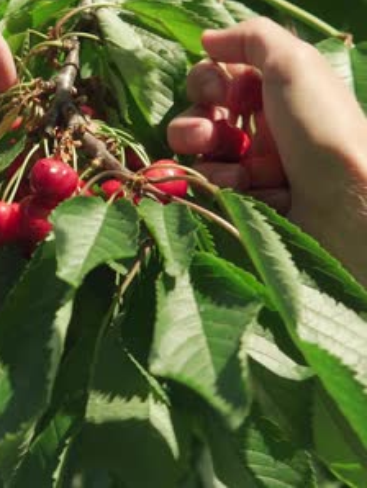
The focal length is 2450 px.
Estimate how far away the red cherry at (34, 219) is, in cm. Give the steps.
Edges: (32, 197), (32, 248)
Physical span ≈ 2.6 cm
Apparent span = 248 - 197 = 51 px
Depth = focal length · physical span / apparent span = 2450 · 2.6 / 51 = 124.9 cm
